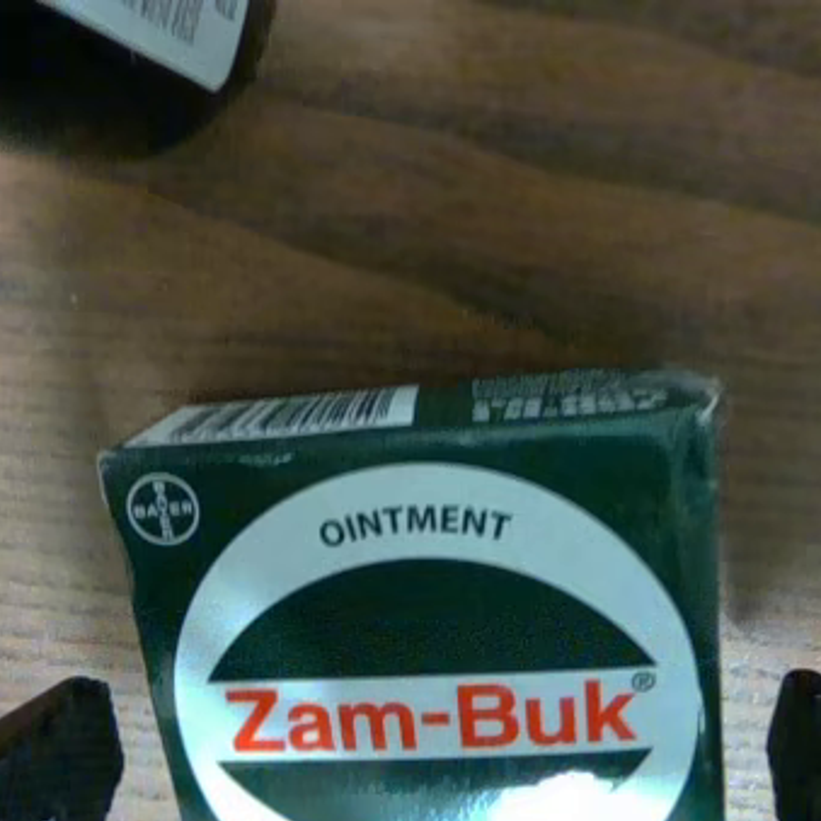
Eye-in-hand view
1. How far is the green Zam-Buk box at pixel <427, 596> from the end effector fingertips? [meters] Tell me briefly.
Roughly 0.023 m.
